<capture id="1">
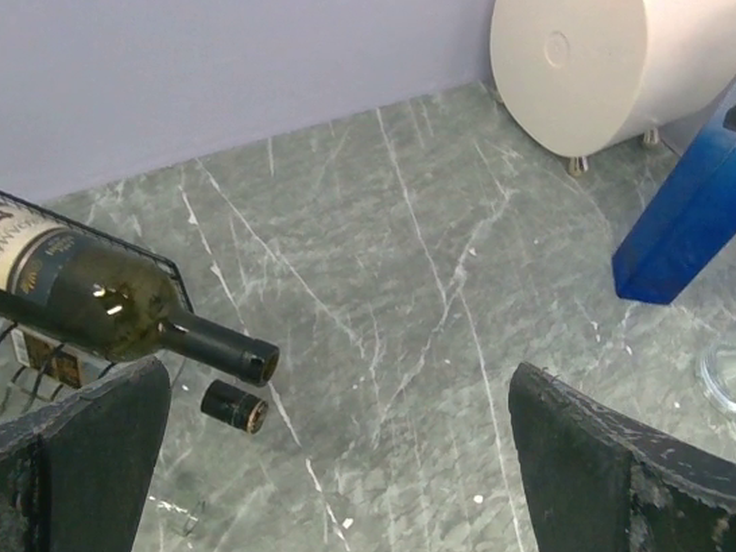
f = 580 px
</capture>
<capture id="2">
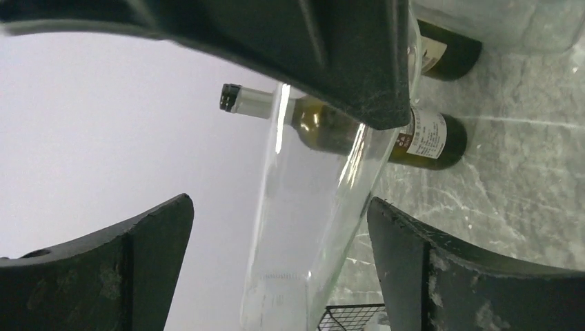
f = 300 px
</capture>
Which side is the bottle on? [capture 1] left
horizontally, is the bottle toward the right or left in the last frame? right
